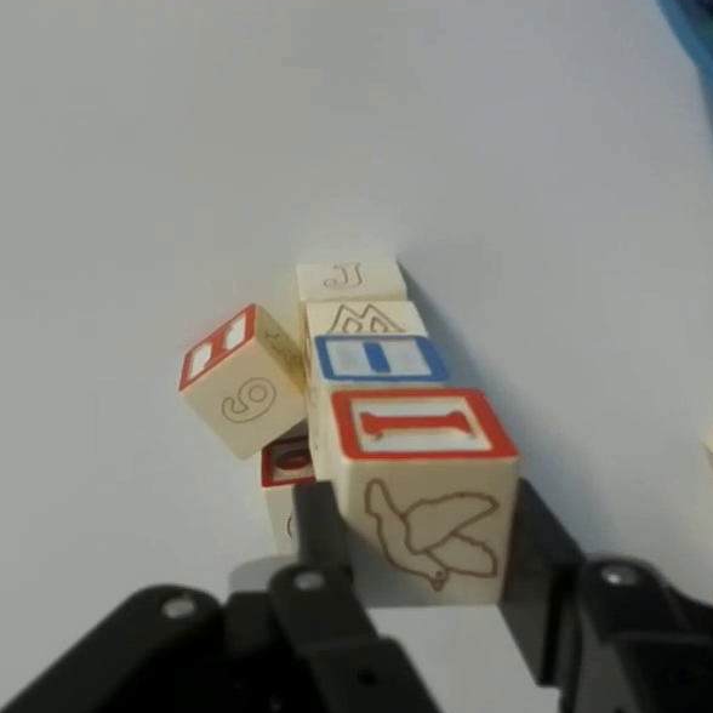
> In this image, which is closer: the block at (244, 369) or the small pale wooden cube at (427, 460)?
small pale wooden cube
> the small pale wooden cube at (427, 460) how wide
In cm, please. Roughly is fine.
3
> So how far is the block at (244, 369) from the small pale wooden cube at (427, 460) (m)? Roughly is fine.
0.11
